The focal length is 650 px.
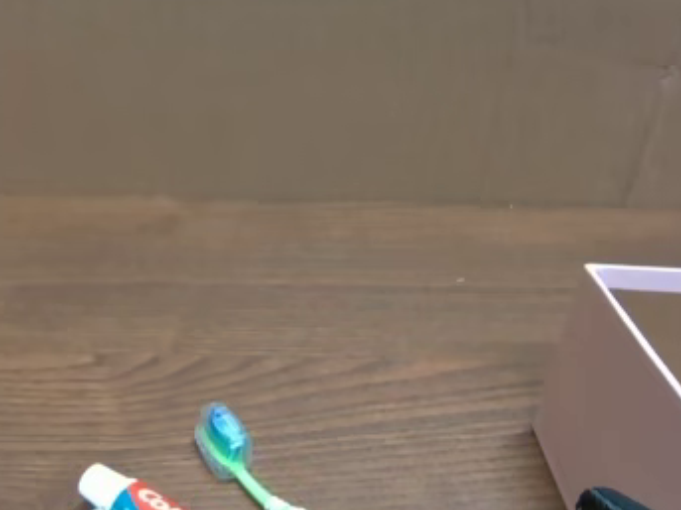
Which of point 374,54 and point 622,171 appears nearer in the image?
point 374,54

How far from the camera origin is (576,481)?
1.042 ft

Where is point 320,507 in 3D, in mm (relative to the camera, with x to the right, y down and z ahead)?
(-10, 121, 305)

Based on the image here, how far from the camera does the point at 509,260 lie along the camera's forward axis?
0.549 metres

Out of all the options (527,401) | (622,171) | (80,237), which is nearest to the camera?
(527,401)

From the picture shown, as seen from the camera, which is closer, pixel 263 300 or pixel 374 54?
pixel 263 300

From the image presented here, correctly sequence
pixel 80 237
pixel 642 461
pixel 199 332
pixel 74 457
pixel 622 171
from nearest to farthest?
pixel 642 461, pixel 74 457, pixel 199 332, pixel 80 237, pixel 622 171

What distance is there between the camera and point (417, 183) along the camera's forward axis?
2.076ft

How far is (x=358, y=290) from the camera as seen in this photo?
1.593 ft

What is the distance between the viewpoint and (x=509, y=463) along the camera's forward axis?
0.346m

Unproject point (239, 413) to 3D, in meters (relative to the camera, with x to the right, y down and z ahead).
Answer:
(-0.058, 0.089, 0.356)

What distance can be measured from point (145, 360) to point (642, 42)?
19.56 inches

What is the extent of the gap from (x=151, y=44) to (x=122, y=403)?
32.5 cm

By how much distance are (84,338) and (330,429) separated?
172mm

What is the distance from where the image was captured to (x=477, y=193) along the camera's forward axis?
0.647 m

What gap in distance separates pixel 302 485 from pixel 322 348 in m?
0.116

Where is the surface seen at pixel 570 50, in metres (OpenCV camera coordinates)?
(0.195, -0.176, 0.591)

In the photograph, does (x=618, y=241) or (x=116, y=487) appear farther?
(x=618, y=241)

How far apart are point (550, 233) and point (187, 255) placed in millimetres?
323

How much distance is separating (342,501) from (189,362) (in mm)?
135

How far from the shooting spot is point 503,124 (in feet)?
2.018

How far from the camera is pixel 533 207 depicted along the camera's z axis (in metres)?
0.651

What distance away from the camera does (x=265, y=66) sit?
0.560 m
